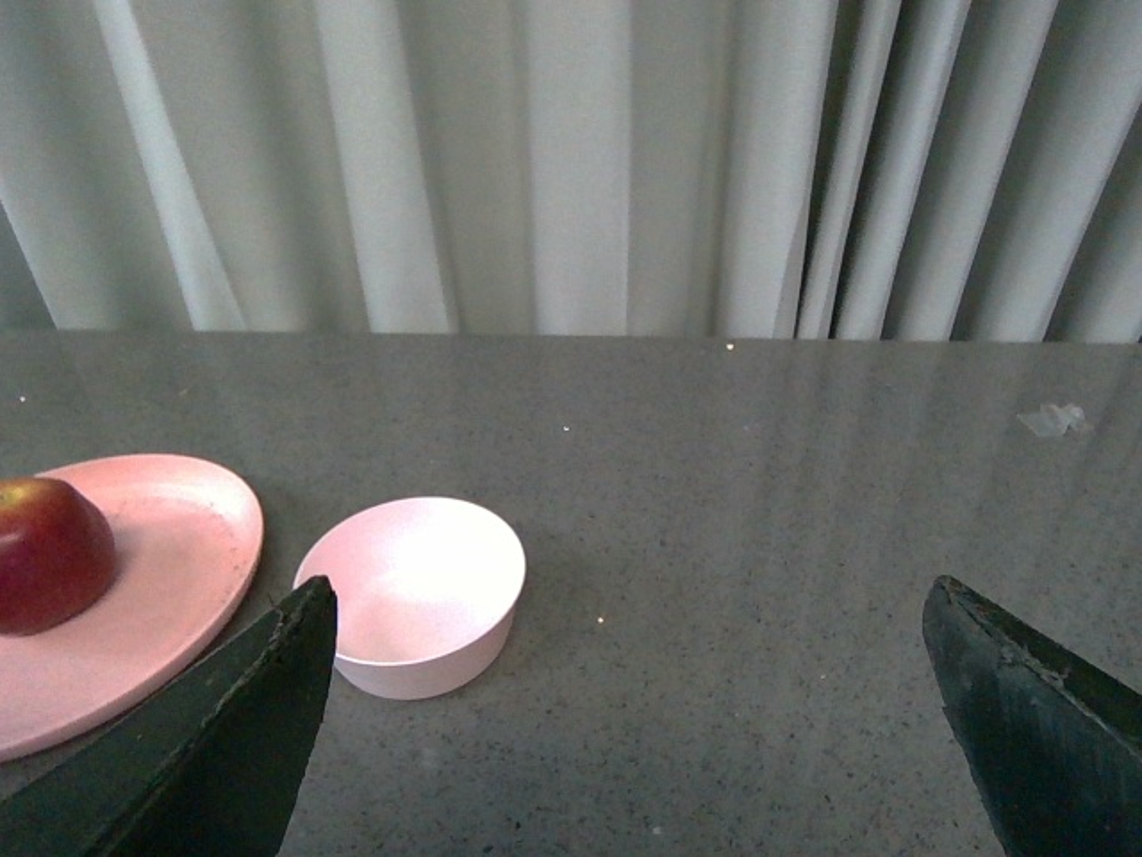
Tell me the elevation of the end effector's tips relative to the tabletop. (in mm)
Roughly 235 mm

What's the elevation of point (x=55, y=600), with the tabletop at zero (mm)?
Roughly 25 mm

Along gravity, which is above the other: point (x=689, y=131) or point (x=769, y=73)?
Point (x=769, y=73)

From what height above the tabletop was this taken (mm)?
Roughly 308 mm

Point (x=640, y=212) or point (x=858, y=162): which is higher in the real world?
Point (x=858, y=162)

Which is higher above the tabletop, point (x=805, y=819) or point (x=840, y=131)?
Point (x=840, y=131)

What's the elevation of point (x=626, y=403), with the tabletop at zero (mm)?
Roughly 0 mm

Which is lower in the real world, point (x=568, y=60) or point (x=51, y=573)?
Point (x=51, y=573)

